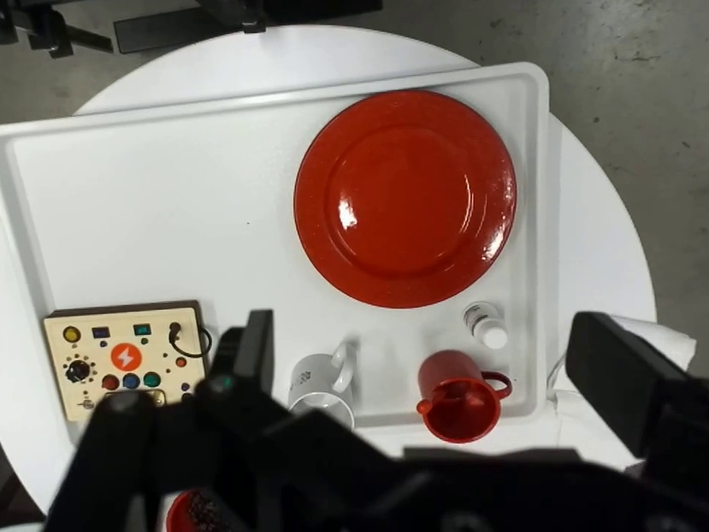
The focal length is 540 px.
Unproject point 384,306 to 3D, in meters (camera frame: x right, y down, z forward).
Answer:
(0.036, 0.050, 0.676)

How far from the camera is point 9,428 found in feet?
2.46

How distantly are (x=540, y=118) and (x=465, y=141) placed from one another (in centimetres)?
8.4

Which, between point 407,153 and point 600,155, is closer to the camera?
point 407,153

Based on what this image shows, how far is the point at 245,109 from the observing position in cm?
62.4

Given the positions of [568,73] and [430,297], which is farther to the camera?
[568,73]

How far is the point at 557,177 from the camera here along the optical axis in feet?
2.16

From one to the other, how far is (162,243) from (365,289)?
0.26 m

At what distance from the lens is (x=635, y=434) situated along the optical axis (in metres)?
0.14

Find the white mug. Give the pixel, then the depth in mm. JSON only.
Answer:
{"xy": [309, 376], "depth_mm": 693}

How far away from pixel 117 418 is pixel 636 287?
0.73 meters

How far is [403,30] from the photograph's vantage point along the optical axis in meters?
1.30

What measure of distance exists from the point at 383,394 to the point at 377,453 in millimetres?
665

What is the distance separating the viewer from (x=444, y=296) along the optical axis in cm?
67.6

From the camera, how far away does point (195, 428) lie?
0.355 feet

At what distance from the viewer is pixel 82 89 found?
1.39 metres

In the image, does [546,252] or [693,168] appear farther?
[693,168]

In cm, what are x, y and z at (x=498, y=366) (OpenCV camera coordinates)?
(18.9, 13.3, 73.1)
